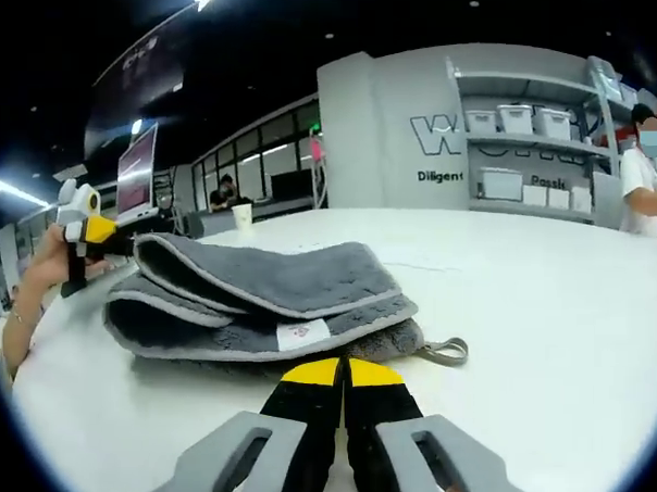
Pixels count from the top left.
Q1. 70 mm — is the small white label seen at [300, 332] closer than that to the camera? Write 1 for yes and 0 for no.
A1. 0

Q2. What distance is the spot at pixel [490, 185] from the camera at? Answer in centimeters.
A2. 161.1 cm

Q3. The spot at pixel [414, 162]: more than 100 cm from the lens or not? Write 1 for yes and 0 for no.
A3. 1

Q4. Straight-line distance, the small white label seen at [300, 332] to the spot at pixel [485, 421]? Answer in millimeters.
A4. 123 mm

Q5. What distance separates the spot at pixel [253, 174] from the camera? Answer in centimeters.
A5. 445.1 cm

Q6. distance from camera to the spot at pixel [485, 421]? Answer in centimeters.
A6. 6.8 cm

